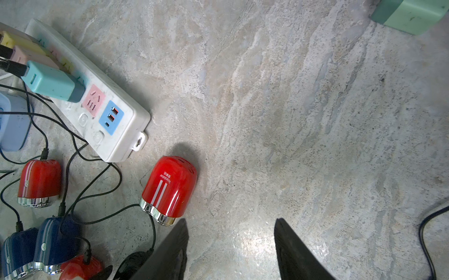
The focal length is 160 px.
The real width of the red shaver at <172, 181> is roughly 52 millimeters.
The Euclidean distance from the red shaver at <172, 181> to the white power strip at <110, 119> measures 123 millimeters.
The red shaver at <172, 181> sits 176 millimeters from the camera.
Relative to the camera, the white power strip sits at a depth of 210 millimeters.
